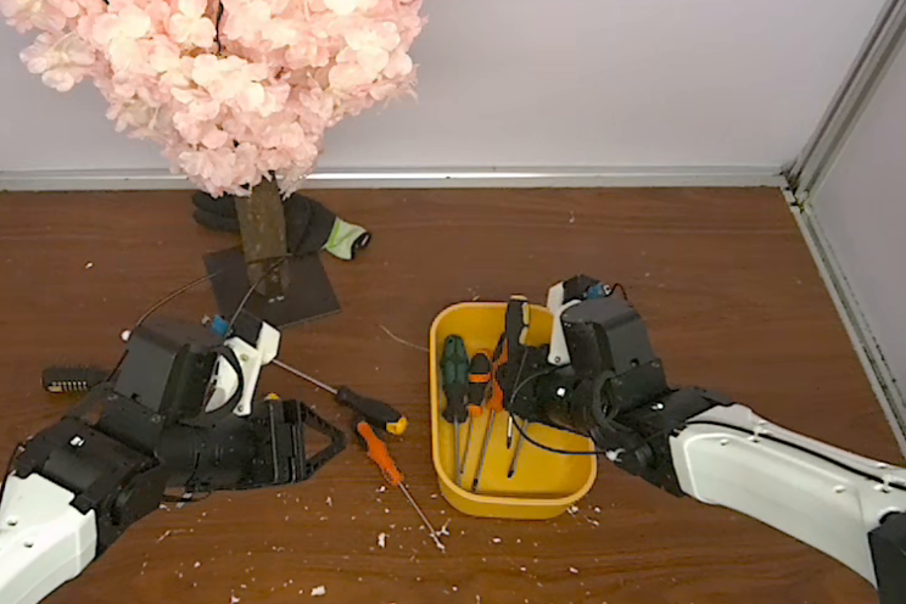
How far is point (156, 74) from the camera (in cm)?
67.7
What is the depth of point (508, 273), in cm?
113.1
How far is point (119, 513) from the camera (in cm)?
57.4
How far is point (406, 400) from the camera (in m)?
1.012
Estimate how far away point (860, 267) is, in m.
1.178
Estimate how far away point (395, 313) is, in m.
1.103
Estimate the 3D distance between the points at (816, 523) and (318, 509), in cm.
51.2
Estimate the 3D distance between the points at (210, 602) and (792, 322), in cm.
76.4
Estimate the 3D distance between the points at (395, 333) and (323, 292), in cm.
10.7
